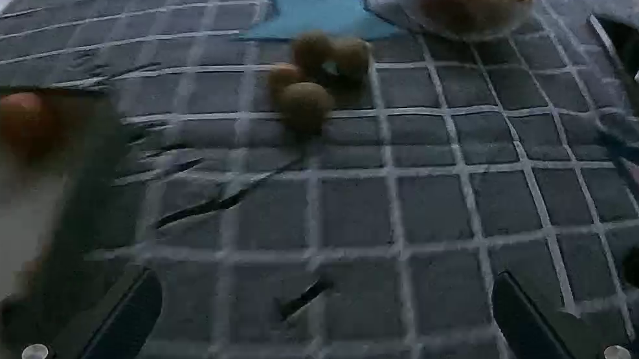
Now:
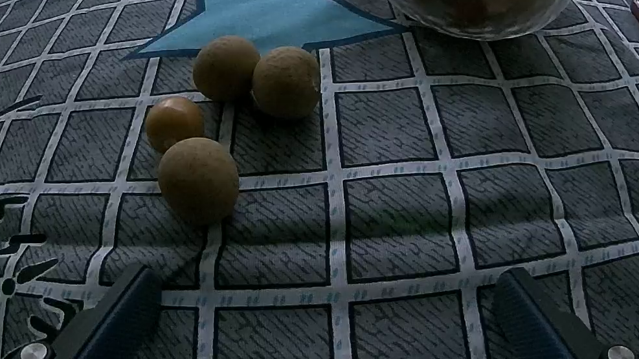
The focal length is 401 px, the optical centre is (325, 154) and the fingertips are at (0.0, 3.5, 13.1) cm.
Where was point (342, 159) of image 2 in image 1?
[384, 104]
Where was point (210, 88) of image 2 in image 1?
[302, 61]
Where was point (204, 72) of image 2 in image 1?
[300, 50]
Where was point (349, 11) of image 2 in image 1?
[380, 19]
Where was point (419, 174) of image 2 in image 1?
[429, 114]
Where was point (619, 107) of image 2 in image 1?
[563, 84]
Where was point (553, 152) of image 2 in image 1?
[513, 107]
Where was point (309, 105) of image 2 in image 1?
[362, 74]
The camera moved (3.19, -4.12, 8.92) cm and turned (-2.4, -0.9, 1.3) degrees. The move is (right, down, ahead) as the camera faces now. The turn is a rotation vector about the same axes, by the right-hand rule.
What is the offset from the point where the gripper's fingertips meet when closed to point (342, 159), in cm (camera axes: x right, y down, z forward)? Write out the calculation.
Same point in image 1: (384, 104)
Lens distortion: small
With the camera's turn undone = (384, 104) rotated by (2.4, 0.9, -1.3) degrees = (389, 85)
Parallax in y = 85 − 159 = -74 px
Pixels from centre = 85 − 154 = -69 px
Depth = (focal length × move down − pixels from centre × move ahead) / parallax = (401 × (-4.12) − (-69) × 8.92) / (-74) = (-1652.12 − (-615.48)) / (-74) = -1036.64 / (-74) = 14.0 cm
Right of the camera = (x − centre x) × depth / focal length = (342 − 325) × 14.0 / 401 = 0.6 cm
Down from the camera = (y − centre y) × depth / focal length = (159 − 154) × 14.0 / 401 = 0.2 cm
Offset = (right, down, depth) − fingertips = (0.6, 0.2, 14.0) − (0.0, 3.5, 13.1) = (0.6, -3.3, 0.9) cm
Would the fingertips close on that exact spot? no
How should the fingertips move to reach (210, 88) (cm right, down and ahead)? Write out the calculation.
Same point in image 1: (302, 61)
Lens distortion: small
With the camera's turn undone = (302, 61) rotated by (2.4, 0.9, -1.3) degrees = (306, 44)
Parallax in x = 306 − 210 = 96 px
Pixels from centre = 306 − 325 = -19 px
Depth = (focal length × move right − pixels from centre × move ahead) / parallax = (401 × 3.19 − (-19) × 8.92) / 96 = (1279.19 − (-169.48)) / 96 = 1448.67 / 96 = 15.1 cm
Right of the camera ≈ -4.5 cm
Down from the camera ≈ -2.6 cm
Offset = (right, down, depth) − fingertips = (-4.5, -2.6, 15.1) − (0.0, 3.5, 13.1) = (-4.5, -6.1, 2.0) cm
Would the fingertips close on that exact spot? no
